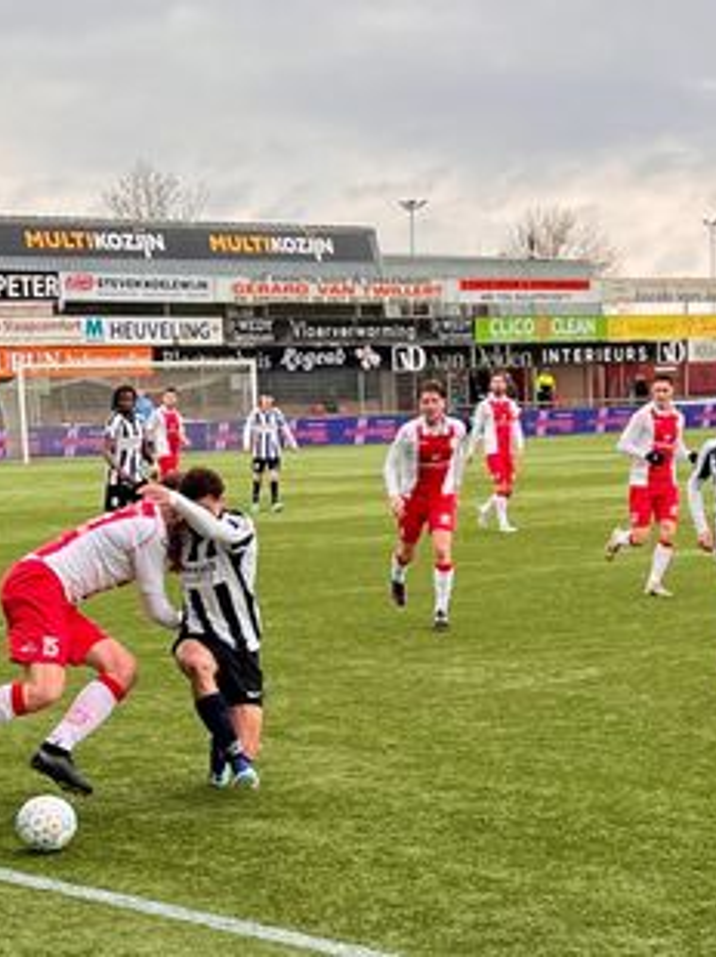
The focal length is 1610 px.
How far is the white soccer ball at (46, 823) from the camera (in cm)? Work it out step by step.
Endpoints: (14, 823), (79, 823)
Actual size ≈ 26.6 cm
Size in pixels = 79 − 14 = 65 px
Distance from the camera = focal length × actual size ÷ size in pixels = 1610 × 26.6 ÷ 65 = 658.9 cm
